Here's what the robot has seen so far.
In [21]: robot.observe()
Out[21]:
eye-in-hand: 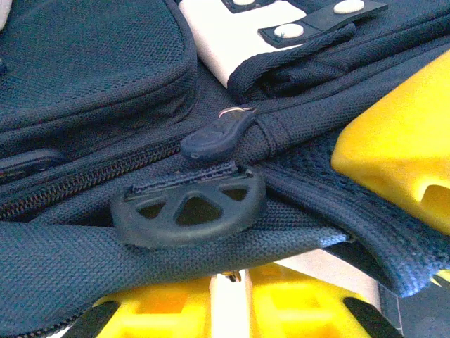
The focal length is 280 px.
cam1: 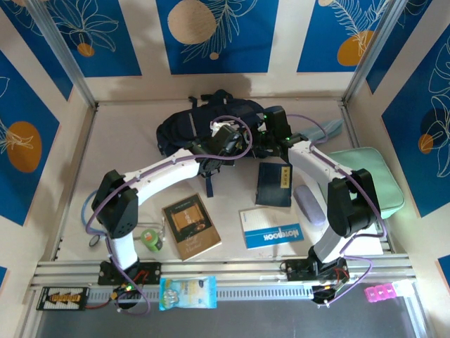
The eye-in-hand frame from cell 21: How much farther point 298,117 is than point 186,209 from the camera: 25 mm.
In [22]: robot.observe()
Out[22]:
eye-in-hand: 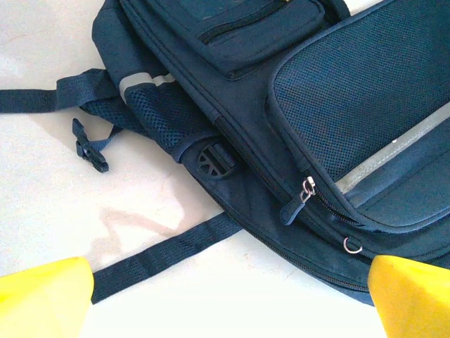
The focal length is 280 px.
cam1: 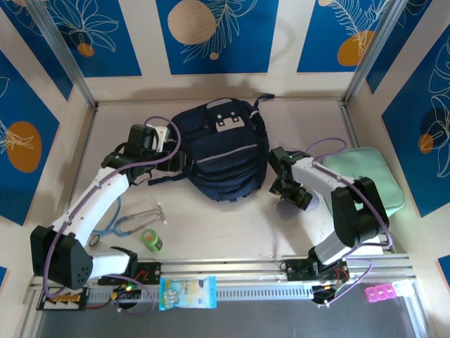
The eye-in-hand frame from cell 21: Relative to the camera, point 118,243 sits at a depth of 70 mm.
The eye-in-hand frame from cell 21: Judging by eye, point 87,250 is 70 mm from the camera.
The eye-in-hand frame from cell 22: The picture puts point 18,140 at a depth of 271 mm.
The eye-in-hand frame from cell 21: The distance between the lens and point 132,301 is 65 mm.
